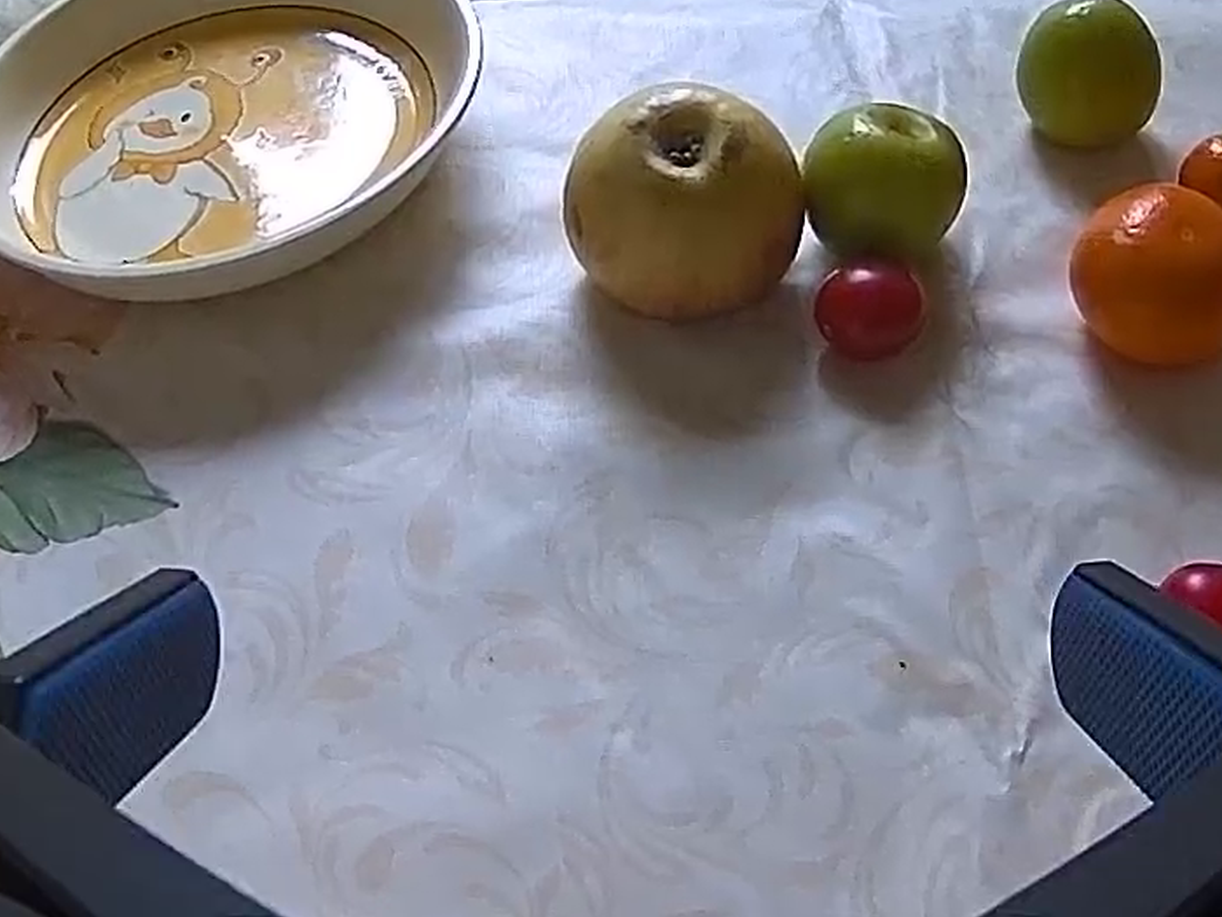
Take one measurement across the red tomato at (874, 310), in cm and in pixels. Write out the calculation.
True size ~ 3.2 cm
Endpoints: (814, 310), (924, 310)
Size in the image = 924 - 814 = 110 px
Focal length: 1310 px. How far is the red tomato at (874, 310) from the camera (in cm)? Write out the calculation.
Distance = focal length * true size / size in the image = 1310 * 3.2 / 110 = 38.1 cm
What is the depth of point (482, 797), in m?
0.284
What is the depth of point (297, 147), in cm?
44.0
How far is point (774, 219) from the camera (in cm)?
36.7
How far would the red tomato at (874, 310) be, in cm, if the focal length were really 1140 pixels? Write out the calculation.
Distance = focal length * true size / size in the image = 1140 * 3.2 / 110 = 33.2 cm
